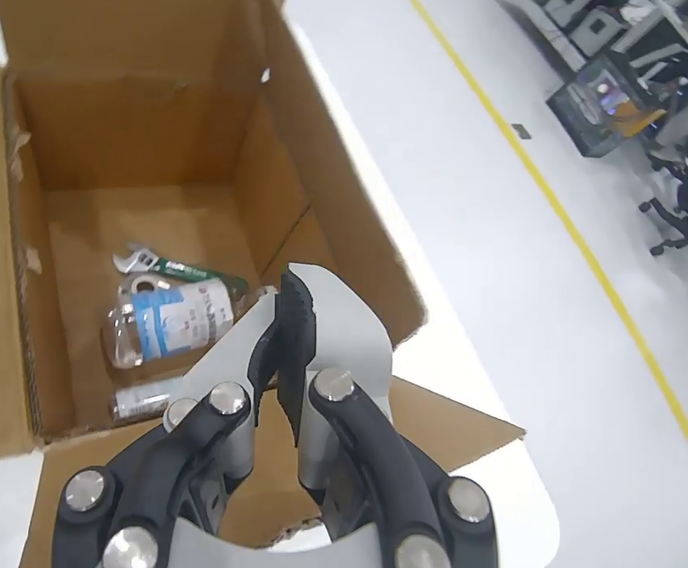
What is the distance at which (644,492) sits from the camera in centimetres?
153.5

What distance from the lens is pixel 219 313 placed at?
0.356 m

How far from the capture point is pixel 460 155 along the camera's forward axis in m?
1.916

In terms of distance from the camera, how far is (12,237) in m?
0.220

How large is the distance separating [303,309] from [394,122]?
1.857 metres

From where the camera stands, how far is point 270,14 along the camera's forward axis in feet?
1.055

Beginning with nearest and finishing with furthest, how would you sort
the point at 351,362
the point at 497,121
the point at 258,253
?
the point at 351,362 → the point at 258,253 → the point at 497,121

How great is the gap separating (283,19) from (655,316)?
8.045ft

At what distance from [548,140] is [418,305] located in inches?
100.36

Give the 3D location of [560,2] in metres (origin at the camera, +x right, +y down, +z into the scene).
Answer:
(1.476, -1.913, 2.789)

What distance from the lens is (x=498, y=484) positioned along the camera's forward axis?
490 mm

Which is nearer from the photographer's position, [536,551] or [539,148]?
[536,551]

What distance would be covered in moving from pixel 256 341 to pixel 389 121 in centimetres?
184.8

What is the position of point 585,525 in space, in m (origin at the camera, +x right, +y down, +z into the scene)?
(0.814, 0.817, 1.332)

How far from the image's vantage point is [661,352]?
1.995 metres

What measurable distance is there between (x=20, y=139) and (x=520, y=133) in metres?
2.453

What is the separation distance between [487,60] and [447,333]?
2534mm

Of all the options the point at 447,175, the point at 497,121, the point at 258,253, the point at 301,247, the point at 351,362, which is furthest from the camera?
the point at 497,121

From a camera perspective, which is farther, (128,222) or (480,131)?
(480,131)

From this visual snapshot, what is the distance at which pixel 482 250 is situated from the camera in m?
1.688

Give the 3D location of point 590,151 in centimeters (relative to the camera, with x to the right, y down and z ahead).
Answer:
(147.3, -78.9, 251.7)

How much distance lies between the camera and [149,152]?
1.330 feet
